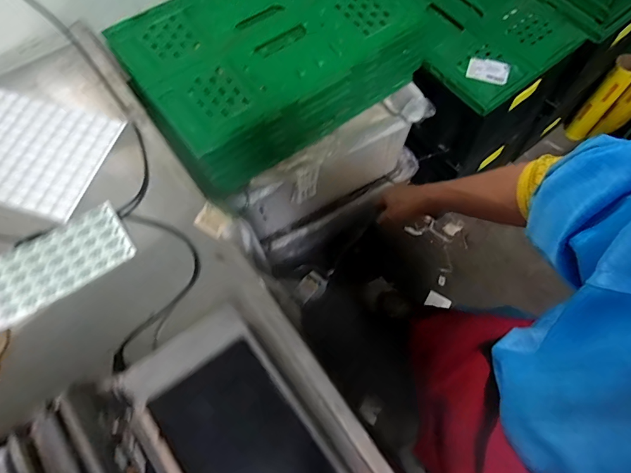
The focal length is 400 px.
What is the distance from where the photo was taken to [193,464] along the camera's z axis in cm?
43.6

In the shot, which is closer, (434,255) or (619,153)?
(619,153)

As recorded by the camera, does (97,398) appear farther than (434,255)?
No

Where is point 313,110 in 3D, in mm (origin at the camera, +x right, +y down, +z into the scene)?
(-1, -270, 859)

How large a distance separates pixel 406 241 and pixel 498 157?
0.440 m

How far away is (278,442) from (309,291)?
849 mm

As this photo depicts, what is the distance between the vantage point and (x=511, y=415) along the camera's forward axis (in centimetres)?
24.0

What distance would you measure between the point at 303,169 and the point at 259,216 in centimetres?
19.5

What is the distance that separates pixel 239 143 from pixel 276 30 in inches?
11.91

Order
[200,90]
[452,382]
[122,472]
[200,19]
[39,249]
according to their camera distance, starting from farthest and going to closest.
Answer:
[200,19] > [200,90] > [39,249] > [452,382] > [122,472]

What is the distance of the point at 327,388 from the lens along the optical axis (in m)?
0.526

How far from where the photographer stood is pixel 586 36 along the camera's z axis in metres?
1.009

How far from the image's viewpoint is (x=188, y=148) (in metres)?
0.769

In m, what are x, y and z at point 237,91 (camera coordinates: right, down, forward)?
(-0.150, -0.287, 0.807)

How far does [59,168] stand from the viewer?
74.1 cm

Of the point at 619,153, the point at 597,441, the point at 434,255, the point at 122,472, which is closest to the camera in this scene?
the point at 597,441

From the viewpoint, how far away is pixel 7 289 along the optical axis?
2.114 ft

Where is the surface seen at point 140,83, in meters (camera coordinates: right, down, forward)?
(-0.343, -0.304, 0.828)

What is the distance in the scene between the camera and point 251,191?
960 millimetres

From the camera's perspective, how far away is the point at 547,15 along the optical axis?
104.2 centimetres

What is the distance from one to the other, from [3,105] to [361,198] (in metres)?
0.879

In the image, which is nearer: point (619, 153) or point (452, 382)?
point (619, 153)

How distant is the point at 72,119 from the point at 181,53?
0.791 ft
